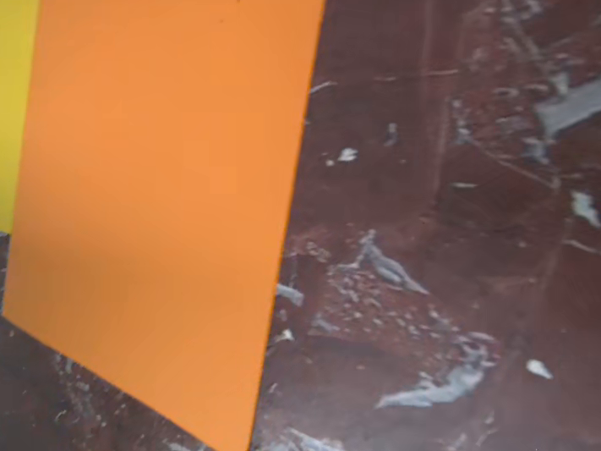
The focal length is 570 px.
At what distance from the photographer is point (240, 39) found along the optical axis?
0.644ft

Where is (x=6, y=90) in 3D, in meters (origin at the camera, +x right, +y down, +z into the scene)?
(-0.146, -0.062, 0.265)

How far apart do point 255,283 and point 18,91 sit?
0.513ft

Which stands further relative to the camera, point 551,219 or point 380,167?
point 380,167

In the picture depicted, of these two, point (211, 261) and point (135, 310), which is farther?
point (135, 310)

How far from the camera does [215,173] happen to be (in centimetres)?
20.5

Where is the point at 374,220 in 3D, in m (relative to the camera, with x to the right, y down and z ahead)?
(0.022, -0.002, 0.176)

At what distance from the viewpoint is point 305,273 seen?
18.9 cm

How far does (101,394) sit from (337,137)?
0.147 metres

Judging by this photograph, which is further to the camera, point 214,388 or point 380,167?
point 214,388

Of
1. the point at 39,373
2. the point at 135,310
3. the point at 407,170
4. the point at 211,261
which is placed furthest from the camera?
the point at 39,373

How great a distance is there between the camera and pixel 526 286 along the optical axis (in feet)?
0.515

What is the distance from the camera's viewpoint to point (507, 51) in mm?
155

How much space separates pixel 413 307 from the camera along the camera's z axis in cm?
17.2

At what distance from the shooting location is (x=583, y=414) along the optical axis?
152 millimetres

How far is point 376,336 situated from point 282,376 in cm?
3.8

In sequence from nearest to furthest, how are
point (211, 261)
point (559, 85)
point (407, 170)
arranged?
point (559, 85) < point (407, 170) < point (211, 261)

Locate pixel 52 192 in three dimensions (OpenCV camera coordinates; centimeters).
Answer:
(-11.4, -1.4, 25.1)

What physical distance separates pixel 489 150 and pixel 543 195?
0.017 meters

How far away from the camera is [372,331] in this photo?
0.179m

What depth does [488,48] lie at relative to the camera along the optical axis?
15.7 cm

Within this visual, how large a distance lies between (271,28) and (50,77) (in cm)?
12.0

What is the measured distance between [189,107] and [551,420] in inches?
5.79
